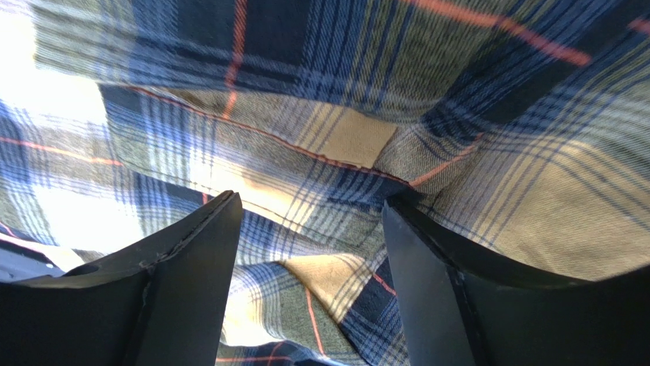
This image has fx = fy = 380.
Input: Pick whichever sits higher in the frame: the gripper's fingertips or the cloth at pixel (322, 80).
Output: The cloth at pixel (322, 80).
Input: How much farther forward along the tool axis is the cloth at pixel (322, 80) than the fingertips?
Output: Roughly 0.9 centimetres.
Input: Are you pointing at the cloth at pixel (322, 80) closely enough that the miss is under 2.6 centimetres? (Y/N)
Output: N
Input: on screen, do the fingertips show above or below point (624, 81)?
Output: Below.
